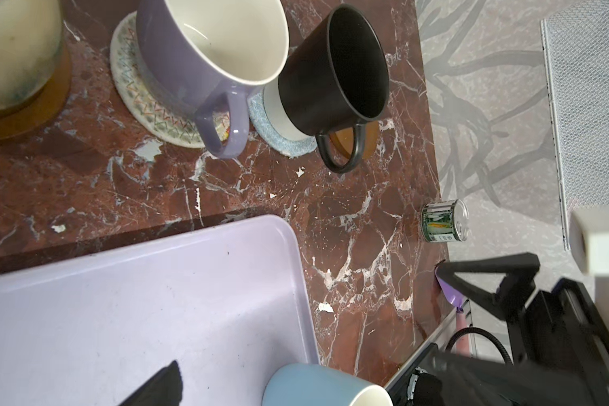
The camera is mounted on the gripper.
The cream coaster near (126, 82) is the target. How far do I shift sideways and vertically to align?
Left by 0.137 m, then up by 0.086 m.

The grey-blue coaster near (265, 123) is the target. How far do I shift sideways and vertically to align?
Left by 0.048 m, then up by 0.050 m.

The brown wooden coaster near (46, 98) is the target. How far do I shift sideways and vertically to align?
Left by 0.163 m, then up by 0.078 m.

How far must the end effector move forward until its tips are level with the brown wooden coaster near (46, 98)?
0.120 m.

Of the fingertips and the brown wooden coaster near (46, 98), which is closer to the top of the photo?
The brown wooden coaster near (46, 98).

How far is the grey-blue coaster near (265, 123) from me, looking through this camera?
0.286 m.

